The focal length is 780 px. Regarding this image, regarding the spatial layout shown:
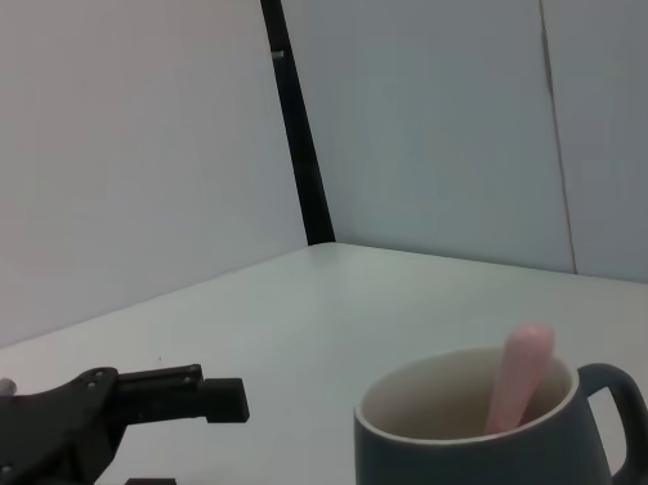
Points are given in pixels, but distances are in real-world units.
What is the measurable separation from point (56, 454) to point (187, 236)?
591 millimetres

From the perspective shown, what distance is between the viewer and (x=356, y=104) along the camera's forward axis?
33.95 inches

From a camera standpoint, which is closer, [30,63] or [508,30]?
[508,30]

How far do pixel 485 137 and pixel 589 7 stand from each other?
16.0cm

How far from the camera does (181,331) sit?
0.722m

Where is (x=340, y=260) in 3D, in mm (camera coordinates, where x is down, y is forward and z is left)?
(20, 871, -19)

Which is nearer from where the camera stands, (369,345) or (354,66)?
(369,345)

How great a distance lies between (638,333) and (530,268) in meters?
0.196

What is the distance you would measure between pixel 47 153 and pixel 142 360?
257 millimetres

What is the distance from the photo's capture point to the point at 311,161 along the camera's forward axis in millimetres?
987

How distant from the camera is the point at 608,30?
560 millimetres

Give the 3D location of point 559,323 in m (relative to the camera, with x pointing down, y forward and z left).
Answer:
(0.058, 0.552, -0.169)

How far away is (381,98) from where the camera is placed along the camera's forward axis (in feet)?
2.687

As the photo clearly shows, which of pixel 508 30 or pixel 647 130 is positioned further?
pixel 508 30

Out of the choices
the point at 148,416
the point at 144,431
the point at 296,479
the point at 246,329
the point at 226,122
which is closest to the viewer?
the point at 148,416

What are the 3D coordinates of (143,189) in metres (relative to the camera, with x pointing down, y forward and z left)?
(-0.056, 0.854, 0.193)

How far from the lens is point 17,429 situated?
1.051 ft

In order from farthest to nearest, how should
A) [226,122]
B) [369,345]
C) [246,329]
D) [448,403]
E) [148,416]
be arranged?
1. [226,122]
2. [246,329]
3. [369,345]
4. [148,416]
5. [448,403]

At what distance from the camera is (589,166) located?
61.0cm

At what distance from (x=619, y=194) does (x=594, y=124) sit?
58 millimetres

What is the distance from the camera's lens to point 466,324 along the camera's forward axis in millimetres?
587

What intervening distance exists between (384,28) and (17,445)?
581 millimetres

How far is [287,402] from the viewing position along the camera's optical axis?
515 millimetres
